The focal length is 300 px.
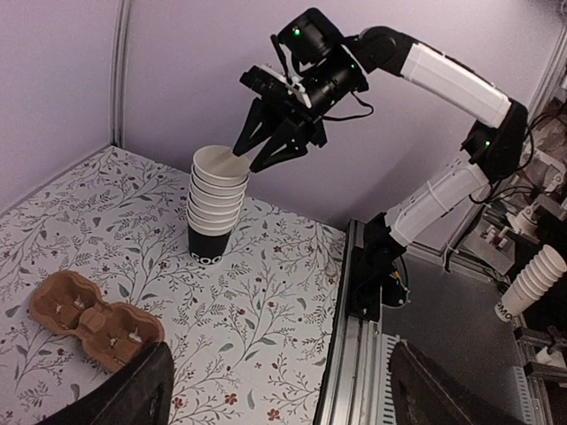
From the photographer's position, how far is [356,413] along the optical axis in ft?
1.22

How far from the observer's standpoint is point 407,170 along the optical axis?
0.69 metres

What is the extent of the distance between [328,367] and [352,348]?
0.06 metres

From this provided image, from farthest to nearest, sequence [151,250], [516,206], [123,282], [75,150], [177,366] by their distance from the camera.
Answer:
[516,206] → [75,150] → [151,250] → [123,282] → [177,366]

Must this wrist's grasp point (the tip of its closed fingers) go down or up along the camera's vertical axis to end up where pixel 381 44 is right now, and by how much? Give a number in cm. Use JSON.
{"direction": "up", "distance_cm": 25.4}

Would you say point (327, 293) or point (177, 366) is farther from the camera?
point (327, 293)

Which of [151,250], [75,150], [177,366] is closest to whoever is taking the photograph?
[177,366]

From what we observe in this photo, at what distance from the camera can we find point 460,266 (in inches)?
29.29

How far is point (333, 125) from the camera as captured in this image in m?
0.68

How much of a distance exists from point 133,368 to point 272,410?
0.37 meters

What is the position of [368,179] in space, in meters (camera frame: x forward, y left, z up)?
(0.729, -0.219, 0.072)

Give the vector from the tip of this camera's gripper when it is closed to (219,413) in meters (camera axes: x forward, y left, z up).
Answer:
(0.240, 0.083, -0.222)

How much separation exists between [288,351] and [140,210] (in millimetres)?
420

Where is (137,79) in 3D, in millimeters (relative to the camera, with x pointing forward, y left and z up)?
(718, 395, 355)

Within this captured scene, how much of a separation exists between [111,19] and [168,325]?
0.73 metres

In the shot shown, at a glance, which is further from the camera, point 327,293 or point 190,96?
point 190,96

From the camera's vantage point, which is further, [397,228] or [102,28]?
[102,28]

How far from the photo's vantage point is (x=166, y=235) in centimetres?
57.0

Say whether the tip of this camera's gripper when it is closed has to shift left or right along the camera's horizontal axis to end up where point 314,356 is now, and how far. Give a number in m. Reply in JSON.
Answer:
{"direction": "right", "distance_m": 0.053}

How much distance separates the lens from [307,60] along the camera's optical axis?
36.3 cm

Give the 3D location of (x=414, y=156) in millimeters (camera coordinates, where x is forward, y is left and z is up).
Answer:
(671, -320, 124)

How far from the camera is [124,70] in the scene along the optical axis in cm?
70.7

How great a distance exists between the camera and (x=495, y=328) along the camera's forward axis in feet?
1.87

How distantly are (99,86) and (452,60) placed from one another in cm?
80.2

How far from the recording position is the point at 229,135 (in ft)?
2.45

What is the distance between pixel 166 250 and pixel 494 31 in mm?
819

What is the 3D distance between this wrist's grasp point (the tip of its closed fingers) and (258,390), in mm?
351
